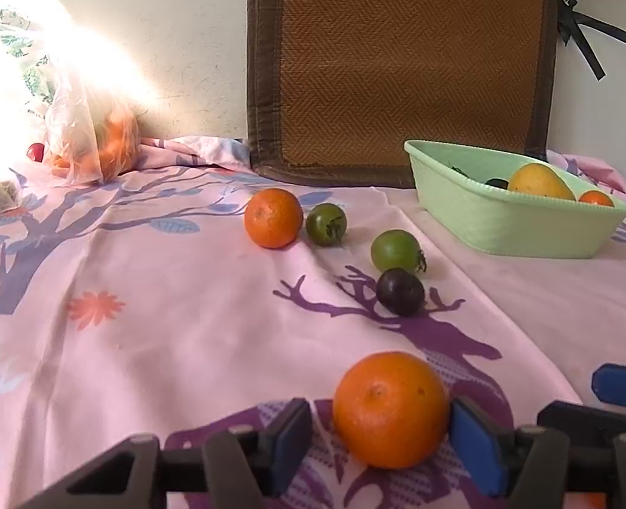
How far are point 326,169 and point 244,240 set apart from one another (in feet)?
0.620

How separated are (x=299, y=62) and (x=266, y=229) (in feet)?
0.905

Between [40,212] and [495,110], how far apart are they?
1.690 ft

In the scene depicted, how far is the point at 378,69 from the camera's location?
48.5 centimetres

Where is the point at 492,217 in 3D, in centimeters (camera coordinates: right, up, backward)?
(12.4, 2.8, -29.8)

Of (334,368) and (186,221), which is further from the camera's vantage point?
(186,221)

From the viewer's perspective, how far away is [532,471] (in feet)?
0.237

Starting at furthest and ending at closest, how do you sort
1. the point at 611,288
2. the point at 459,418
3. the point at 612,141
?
1. the point at 612,141
2. the point at 611,288
3. the point at 459,418

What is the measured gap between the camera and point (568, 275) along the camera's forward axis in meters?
0.296

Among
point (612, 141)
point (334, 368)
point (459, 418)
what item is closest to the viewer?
point (459, 418)

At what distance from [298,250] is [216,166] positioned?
245 millimetres

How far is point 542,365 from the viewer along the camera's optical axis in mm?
198

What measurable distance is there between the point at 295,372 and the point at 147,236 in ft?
0.541

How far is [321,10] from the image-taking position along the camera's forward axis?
0.450 m

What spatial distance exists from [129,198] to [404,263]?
239 mm

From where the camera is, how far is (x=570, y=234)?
1.017 ft

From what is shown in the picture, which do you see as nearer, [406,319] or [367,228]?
[406,319]

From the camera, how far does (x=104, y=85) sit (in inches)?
17.78

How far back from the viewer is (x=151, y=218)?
1.067 feet

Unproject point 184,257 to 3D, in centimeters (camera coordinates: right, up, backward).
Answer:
(-7.9, -0.1, -27.1)

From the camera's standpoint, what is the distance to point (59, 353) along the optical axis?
0.598 feet

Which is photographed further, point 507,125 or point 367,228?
point 507,125

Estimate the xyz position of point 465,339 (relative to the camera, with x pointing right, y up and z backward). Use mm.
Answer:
(77, -43, -218)
